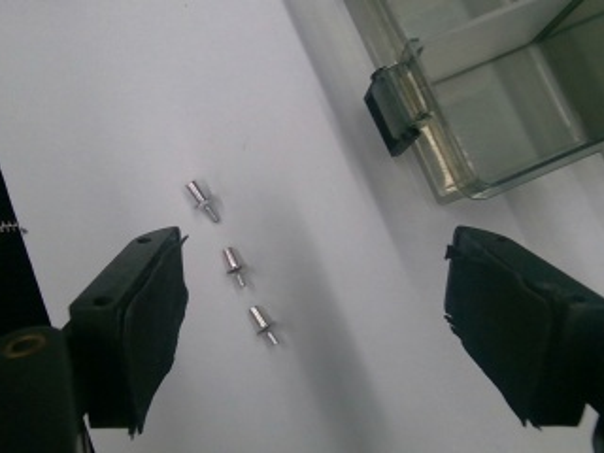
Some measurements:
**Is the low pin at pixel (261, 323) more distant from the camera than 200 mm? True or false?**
false

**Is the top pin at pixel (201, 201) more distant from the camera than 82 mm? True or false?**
true

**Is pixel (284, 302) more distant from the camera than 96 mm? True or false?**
true

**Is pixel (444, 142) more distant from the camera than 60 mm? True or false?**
true

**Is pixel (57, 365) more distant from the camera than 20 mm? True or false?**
true

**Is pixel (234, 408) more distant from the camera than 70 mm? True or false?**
true

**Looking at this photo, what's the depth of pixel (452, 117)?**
168 mm

